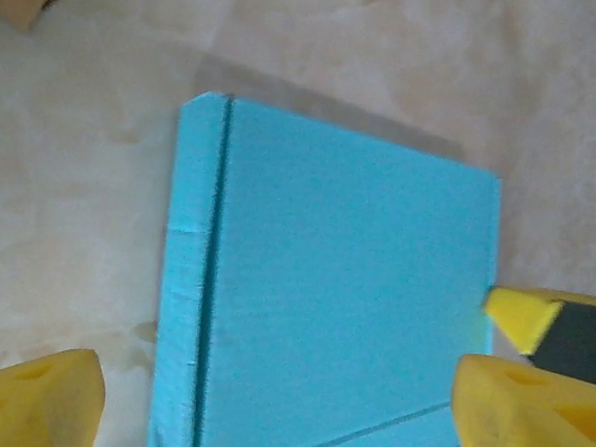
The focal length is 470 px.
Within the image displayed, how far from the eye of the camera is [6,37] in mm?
133

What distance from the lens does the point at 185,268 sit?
0.155m

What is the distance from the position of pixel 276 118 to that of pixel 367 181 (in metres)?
0.054

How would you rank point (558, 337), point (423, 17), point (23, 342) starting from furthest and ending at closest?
point (423, 17), point (558, 337), point (23, 342)

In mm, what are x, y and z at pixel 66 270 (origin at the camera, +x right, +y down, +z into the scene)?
(-75, 15, 148)

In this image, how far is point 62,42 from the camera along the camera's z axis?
0.471 ft

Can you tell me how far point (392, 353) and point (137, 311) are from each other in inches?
4.58

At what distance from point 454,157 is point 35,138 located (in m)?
0.244

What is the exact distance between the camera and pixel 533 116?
38.1 centimetres

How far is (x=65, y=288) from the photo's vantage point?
0.148 meters

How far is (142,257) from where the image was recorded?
165mm

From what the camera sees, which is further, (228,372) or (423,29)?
(423,29)

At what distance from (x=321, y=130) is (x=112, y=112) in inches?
2.98

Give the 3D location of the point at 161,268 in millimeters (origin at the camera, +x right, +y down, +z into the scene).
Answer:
(-50, 16, 171)

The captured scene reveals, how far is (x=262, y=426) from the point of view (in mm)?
168

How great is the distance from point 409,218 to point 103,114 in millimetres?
139

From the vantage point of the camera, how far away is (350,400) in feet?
0.657

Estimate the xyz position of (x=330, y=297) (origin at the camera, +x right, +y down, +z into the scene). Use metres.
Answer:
(0.013, 0.029, 0.187)

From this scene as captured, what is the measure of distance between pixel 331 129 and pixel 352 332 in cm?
8.4

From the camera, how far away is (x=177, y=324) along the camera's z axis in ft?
0.514

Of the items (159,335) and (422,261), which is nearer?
(159,335)

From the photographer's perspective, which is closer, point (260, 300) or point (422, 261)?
point (260, 300)

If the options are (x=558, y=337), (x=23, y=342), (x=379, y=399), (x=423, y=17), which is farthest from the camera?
(x=423, y=17)
